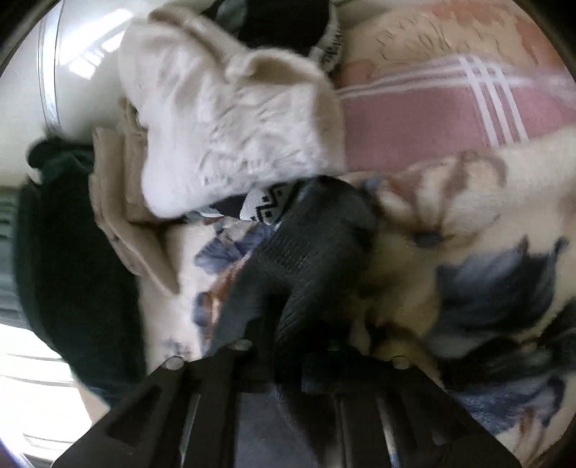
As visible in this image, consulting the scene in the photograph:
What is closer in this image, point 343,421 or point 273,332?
point 343,421

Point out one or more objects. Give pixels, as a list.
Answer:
- dark garment (72, 252)
- pink plaid cloth (432, 119)
- cream fuzzy garment (234, 126)

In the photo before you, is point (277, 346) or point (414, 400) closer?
point (414, 400)

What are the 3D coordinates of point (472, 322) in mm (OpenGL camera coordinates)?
(90, -39, -76)

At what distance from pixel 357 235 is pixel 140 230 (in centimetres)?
26.2

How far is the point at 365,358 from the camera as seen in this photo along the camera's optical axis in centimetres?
7.8

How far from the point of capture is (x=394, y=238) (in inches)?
4.03

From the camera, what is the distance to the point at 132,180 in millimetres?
222

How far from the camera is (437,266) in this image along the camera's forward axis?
9.1 centimetres

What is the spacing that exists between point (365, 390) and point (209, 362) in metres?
0.060

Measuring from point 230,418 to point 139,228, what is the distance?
0.868 ft

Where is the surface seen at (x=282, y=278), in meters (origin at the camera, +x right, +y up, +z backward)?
(-0.002, -0.017, -0.101)

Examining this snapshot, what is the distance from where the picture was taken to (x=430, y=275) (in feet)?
0.305

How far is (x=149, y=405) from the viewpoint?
4.9 cm

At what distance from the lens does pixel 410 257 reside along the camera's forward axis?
9.8 centimetres

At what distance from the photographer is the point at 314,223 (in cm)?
9.7

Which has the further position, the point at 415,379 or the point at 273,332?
the point at 273,332

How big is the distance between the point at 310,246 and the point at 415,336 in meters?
0.071
